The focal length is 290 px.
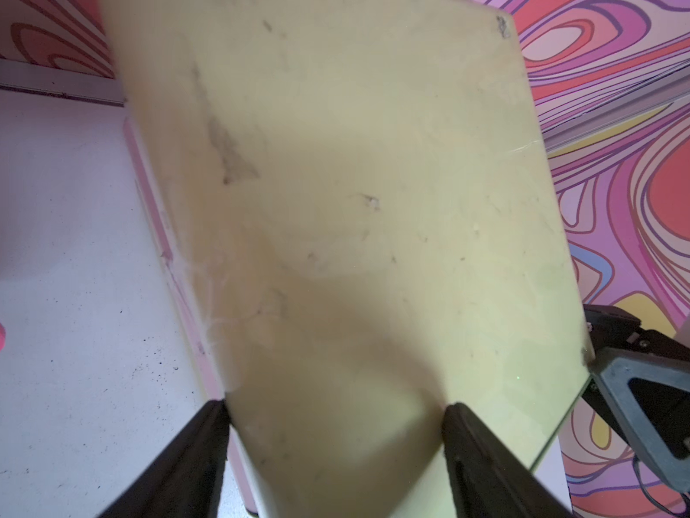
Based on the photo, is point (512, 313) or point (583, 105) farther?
point (583, 105)

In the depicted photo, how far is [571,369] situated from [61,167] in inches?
14.56

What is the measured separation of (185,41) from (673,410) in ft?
0.903

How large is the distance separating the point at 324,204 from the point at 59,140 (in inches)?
10.70

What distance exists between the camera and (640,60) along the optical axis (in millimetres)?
401

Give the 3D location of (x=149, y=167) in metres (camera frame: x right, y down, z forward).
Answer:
(-0.052, -0.023, 0.076)

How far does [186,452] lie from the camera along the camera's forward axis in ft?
0.236

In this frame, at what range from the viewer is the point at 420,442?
0.302ft

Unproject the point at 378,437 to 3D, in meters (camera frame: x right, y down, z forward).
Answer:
(0.010, 0.048, 0.085)

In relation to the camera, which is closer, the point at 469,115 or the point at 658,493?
the point at 469,115

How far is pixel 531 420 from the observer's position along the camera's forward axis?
128 millimetres

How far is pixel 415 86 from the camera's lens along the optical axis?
0.109m

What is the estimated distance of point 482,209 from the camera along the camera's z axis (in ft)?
0.408

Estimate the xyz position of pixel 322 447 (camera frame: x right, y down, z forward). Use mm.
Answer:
(-6, 47, 78)

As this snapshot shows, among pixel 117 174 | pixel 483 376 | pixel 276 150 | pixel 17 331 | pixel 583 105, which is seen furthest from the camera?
pixel 583 105

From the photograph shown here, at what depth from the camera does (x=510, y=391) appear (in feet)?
0.396

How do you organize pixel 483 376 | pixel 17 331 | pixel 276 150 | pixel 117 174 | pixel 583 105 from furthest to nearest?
pixel 583 105
pixel 117 174
pixel 17 331
pixel 483 376
pixel 276 150

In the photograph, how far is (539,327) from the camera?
0.141 meters

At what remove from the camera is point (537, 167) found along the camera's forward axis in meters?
0.160

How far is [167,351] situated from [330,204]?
235mm

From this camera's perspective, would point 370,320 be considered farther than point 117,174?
No

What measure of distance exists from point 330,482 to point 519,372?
0.306ft

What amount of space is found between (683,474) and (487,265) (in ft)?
0.550
